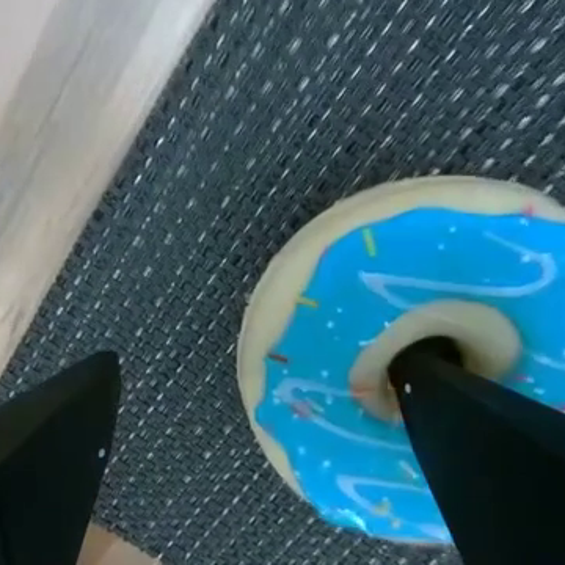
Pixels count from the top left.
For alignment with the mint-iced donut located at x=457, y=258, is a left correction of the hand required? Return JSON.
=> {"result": false}
